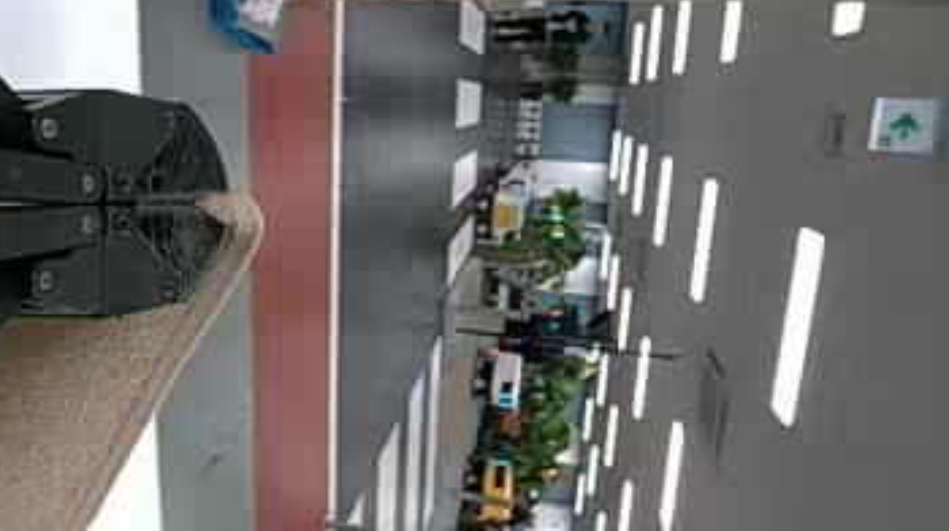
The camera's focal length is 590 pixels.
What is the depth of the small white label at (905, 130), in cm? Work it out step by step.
True size ≈ 22.9 cm
Opposite edges: (905, 98), (905, 153)
Apparent size = 153 − 98 = 55 px
Depth = focal length × true size ÷ apparent size = 590 × 22.9 ÷ 55 = 245.7 cm
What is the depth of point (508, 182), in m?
9.432
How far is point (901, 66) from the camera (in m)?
2.825
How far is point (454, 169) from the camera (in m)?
6.653
